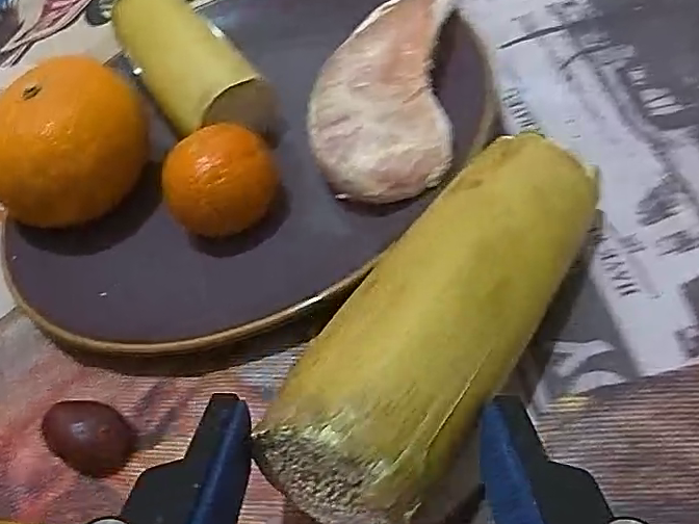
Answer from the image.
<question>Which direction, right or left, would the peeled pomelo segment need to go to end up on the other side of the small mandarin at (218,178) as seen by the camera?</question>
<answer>Left.</answer>
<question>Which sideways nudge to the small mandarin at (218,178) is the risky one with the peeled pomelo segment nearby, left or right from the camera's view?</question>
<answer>Right.</answer>
